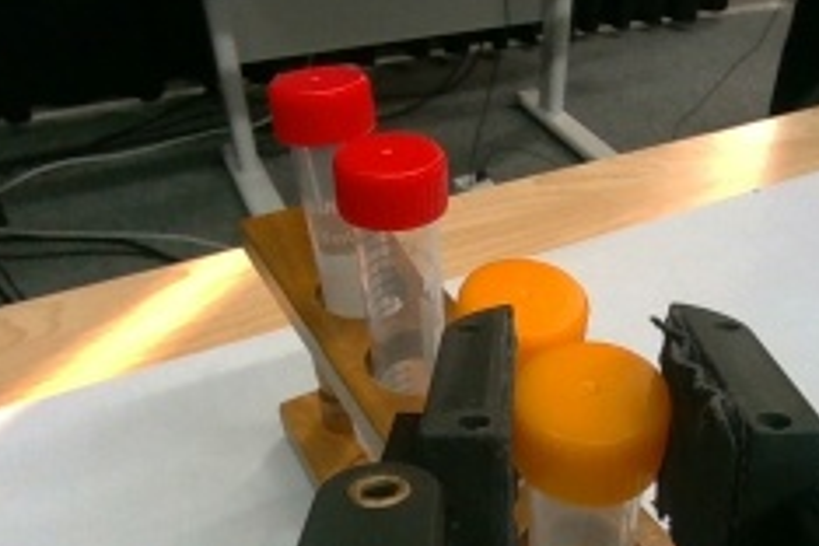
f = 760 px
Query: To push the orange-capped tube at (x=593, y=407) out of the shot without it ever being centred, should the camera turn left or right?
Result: left
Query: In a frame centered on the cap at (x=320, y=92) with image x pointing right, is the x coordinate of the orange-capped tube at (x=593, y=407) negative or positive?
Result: positive
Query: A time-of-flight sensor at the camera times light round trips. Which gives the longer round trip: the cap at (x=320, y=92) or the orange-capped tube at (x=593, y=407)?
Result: the cap
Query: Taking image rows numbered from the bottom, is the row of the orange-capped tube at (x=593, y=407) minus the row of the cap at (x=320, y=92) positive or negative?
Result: negative
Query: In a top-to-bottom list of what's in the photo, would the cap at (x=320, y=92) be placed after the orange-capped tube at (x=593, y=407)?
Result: no
